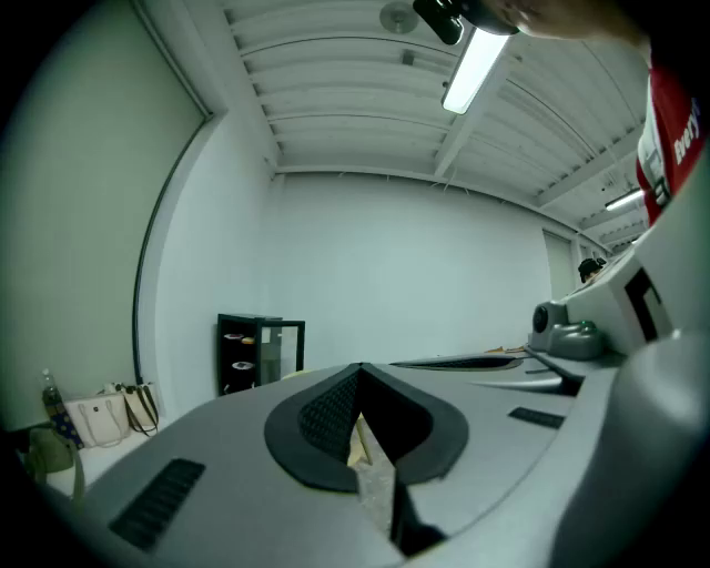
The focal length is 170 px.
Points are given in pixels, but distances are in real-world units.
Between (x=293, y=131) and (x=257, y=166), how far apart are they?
536 mm

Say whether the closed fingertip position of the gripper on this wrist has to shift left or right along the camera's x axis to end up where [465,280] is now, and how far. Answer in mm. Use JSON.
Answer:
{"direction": "right", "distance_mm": 1191}

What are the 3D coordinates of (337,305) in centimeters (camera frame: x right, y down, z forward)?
(-19.7, 23.1, 162.4)

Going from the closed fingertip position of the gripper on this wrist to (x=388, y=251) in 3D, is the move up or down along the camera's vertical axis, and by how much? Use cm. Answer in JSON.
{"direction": "up", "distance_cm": 37.6}

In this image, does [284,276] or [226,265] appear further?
[284,276]

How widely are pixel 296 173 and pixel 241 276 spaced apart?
4.691 feet

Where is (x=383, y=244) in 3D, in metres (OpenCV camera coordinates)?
(0.266, -0.394, 1.722)

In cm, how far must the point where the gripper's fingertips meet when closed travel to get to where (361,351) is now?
159.4

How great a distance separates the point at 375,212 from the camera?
1776mm

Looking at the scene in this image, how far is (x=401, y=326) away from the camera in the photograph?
161.2cm

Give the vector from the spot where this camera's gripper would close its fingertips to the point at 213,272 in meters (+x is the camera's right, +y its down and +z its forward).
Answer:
(-1.130, -0.129, 0.959)

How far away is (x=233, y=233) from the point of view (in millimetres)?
1258

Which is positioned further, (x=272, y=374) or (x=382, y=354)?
(x=382, y=354)

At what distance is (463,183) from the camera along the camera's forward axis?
1.717 meters

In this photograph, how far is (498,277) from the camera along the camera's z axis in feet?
5.576

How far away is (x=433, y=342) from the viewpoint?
5.222 feet

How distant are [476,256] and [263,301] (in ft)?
7.967

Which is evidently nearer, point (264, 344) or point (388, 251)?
point (264, 344)

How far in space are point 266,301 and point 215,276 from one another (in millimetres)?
592

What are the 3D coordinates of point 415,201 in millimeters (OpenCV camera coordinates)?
(679, -955, 1813)

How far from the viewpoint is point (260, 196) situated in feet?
5.177

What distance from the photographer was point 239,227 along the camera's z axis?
132.4 cm

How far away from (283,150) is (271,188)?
484mm

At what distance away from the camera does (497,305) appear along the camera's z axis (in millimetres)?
1650

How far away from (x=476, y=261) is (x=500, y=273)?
0.404 metres

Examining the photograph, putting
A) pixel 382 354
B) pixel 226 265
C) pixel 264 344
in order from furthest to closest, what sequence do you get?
pixel 382 354 → pixel 226 265 → pixel 264 344

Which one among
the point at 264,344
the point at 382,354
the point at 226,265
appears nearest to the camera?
the point at 264,344
